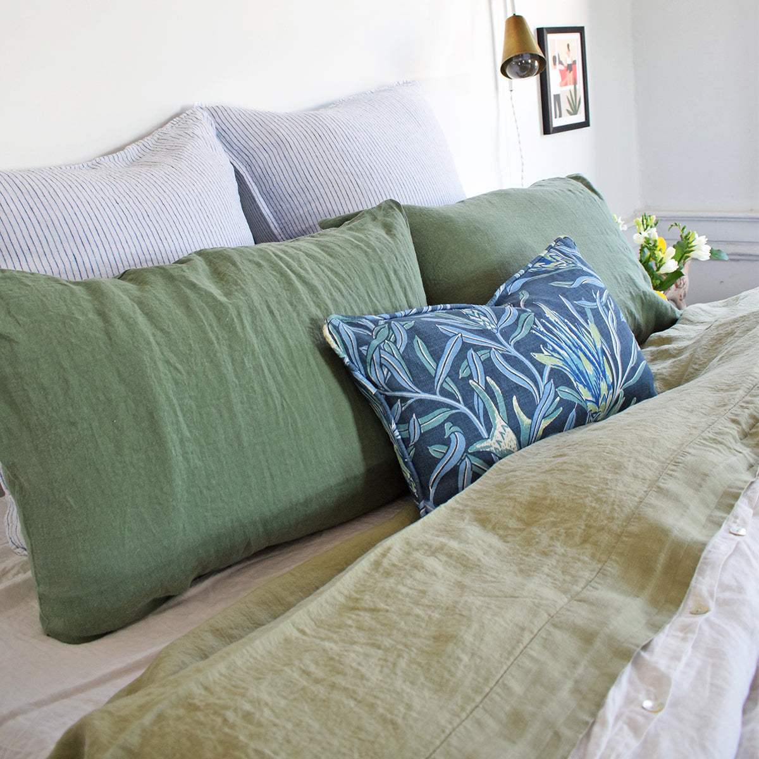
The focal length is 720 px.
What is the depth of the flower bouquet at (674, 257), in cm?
187.5
